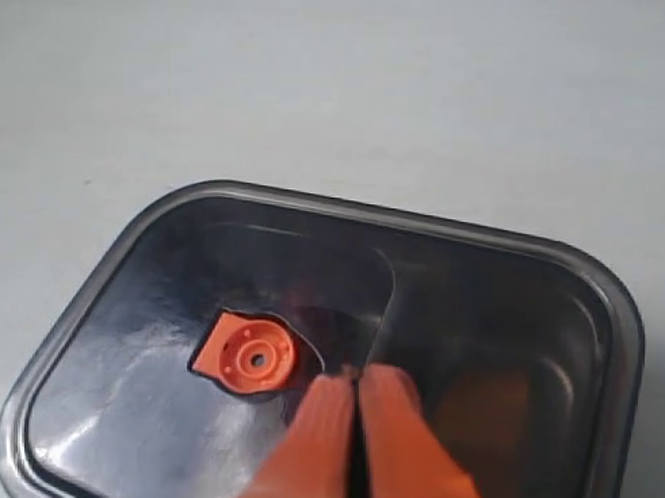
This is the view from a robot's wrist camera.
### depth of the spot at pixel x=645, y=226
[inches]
13.0 in.

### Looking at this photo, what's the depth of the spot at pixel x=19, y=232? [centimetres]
46.3 cm.

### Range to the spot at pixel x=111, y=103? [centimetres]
53.0 cm.

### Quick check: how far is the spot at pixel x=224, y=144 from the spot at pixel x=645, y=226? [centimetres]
27.4 cm.

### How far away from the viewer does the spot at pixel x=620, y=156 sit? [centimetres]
36.1 cm.

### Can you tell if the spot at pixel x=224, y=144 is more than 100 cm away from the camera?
No.

